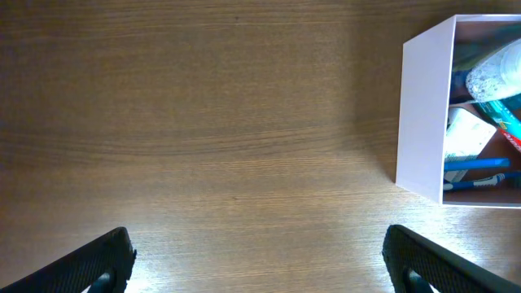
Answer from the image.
The lateral offset of the toothbrush seen at (491, 181) from the gripper fingertips is 29.6 centimeters right.
I need to move sideways to line up with the box seen at (427, 50), and the move is 18.5 centimeters right.
The box seen at (427, 50) lies ahead of the gripper tips, along the gripper axis, by 24.0 centimeters.
The toothbrush seen at (491, 181) lies ahead of the gripper tips, along the gripper axis, by 21.3 centimeters.
To line the gripper up with the box seen at (427, 50) in its own frame, it must move 4.1 centimeters up.
